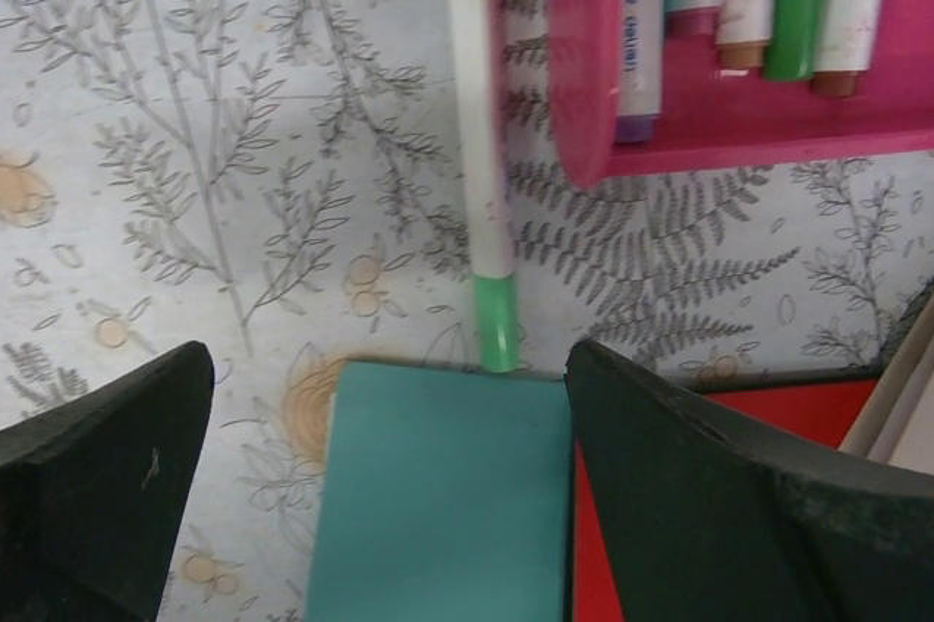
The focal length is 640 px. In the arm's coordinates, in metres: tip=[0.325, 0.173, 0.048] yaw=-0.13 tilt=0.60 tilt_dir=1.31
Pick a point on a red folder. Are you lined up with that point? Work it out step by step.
Red folder: at (811, 410)
Going straight down, the gripper lands at: (376, 297)
Offset right in the image ≈ 0.144 m
Offset up in the image ≈ -0.042 m
Image right, in the arm's axes = (cos(yaw), sin(yaw)) = (cos(-0.13), sin(-0.13)) = (0.992, -0.130)
Image up, in the arm's axes = (-sin(yaw), cos(yaw)) = (0.130, 0.992)
Move = offset right * image right + offset up * image up = 0.144 * (0.992, -0.130) + (-0.042) * (0.130, 0.992) = (0.137, -0.060) m
New position = tip + move = (0.325, 0.173) + (0.137, -0.060) = (0.462, 0.113) m
Distance to move = sqrt(0.137^2 + (-0.060)^2) = 0.150 m
Lined up (within 0.02 m)? 0.150 >= 0.02, so no
